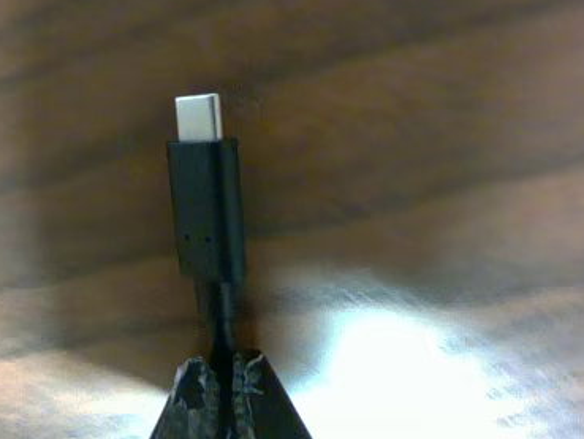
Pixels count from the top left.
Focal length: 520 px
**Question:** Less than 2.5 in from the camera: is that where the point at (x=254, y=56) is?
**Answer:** Nope.

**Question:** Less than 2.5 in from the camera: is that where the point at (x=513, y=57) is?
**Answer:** Nope.

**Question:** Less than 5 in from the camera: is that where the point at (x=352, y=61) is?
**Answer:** Yep.

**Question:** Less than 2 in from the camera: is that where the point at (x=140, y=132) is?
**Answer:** Nope.

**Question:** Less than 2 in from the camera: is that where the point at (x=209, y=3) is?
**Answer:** Nope.

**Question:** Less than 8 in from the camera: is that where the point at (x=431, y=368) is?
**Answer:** Yep.

